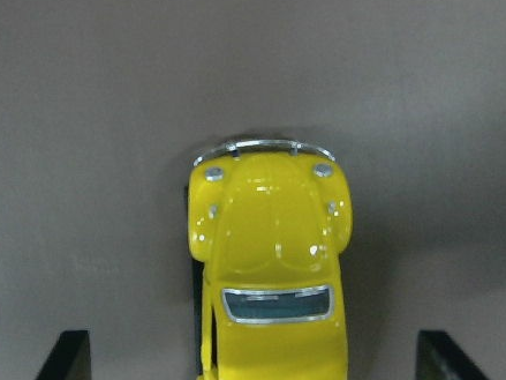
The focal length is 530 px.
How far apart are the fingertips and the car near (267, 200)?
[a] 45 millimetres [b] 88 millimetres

a

